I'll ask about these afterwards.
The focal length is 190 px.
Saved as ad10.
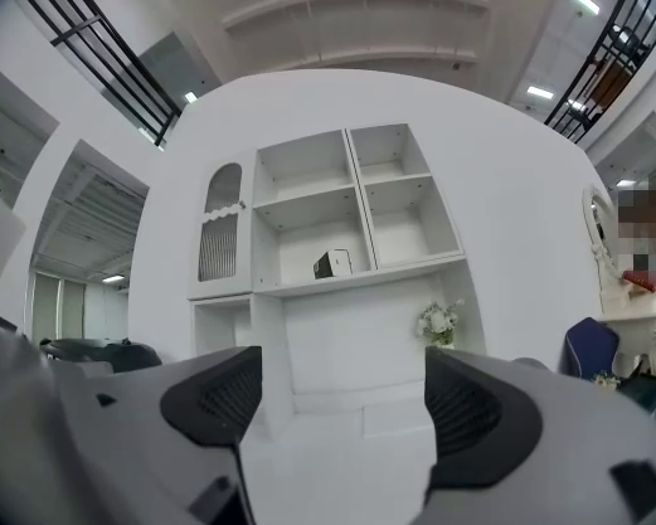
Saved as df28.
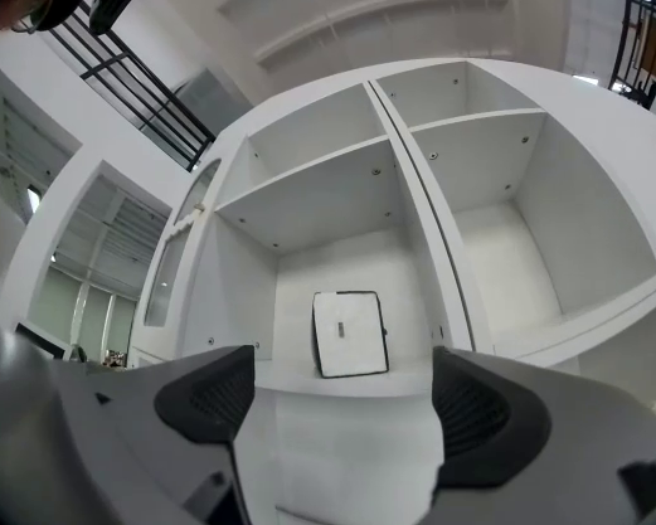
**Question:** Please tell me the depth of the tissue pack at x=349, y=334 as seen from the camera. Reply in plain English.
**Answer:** The camera is separated from the tissue pack at x=349, y=334 by 185 mm.

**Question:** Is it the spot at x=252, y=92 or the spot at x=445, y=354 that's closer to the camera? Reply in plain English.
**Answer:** Of the spot at x=252, y=92 and the spot at x=445, y=354, the shallower in depth is the spot at x=445, y=354.

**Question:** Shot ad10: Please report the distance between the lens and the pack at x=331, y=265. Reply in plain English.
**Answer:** The camera is separated from the pack at x=331, y=265 by 581 mm.

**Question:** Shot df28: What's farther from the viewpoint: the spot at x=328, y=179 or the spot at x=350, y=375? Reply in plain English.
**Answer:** Of the spot at x=328, y=179 and the spot at x=350, y=375, the more distant from the viewpoint is the spot at x=328, y=179.

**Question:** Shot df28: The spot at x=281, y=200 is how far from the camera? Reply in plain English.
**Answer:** The depth of the spot at x=281, y=200 is 374 mm.

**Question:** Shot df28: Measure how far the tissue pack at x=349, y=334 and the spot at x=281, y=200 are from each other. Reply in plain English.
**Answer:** Going straight from the tissue pack at x=349, y=334 to the spot at x=281, y=200 covers 298 mm.

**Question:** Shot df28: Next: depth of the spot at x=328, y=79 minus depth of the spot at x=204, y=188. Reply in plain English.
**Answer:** From the camera, the spot at x=328, y=79 is more distant than the spot at x=204, y=188 by 746 mm.

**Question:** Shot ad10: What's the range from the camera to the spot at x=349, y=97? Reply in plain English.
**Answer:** The estimated depth of the spot at x=349, y=97 from the camera is 1104 mm.

